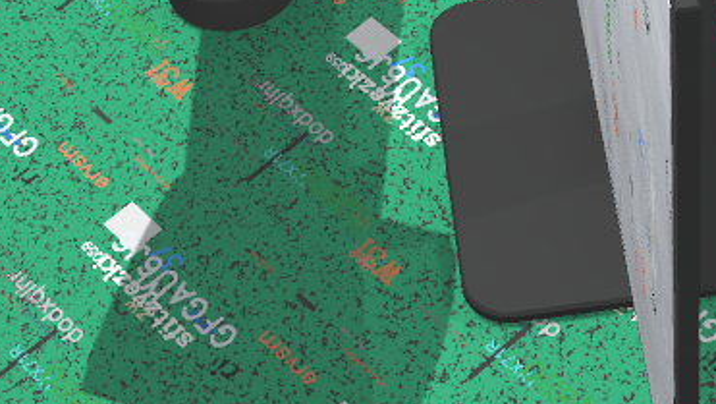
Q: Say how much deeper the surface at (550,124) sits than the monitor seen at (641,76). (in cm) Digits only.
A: 42.2
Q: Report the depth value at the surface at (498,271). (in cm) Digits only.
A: 118.8
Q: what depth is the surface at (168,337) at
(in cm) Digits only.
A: 120.2
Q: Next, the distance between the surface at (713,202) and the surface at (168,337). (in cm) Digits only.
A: 30.4
